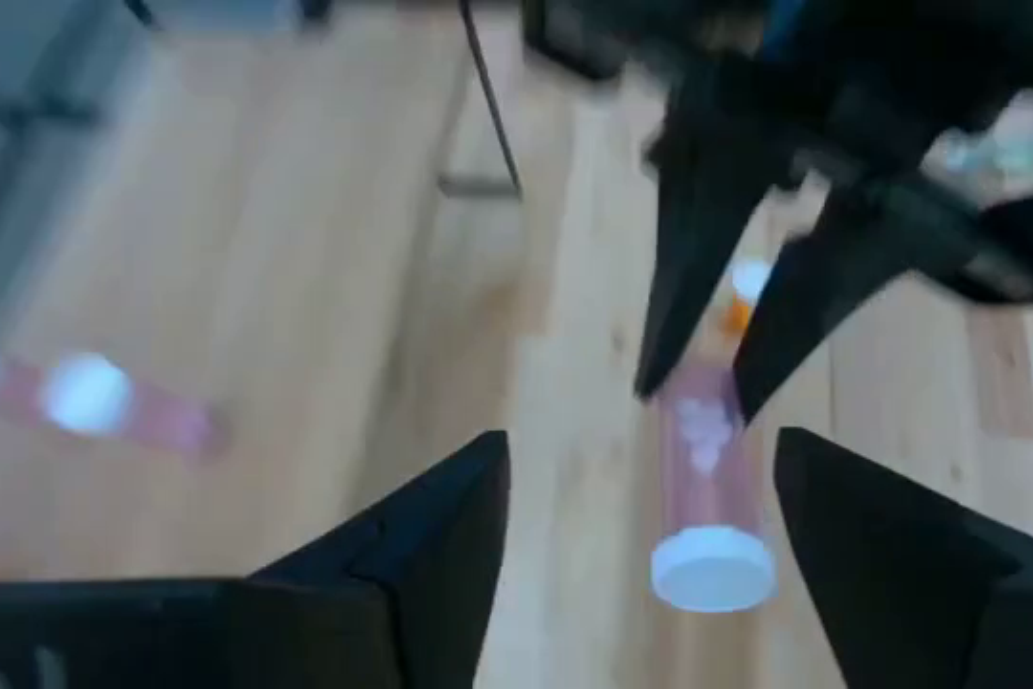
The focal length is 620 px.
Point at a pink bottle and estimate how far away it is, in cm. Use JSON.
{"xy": [714, 561], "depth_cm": 13.5}
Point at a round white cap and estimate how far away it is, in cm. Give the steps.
Pixel: (88, 389)
Opposite edges: (49, 383), (128, 404)
Apparent size = √((128 − 49)² + (404 − 383)²) = 82 px
Real size ≈ 3.0 cm
Depth = focal length × real size ÷ apparent size = 620 × 3.0 ÷ 82 = 22.7 cm
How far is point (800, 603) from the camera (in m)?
0.375
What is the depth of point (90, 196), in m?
0.329
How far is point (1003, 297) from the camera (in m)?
0.203
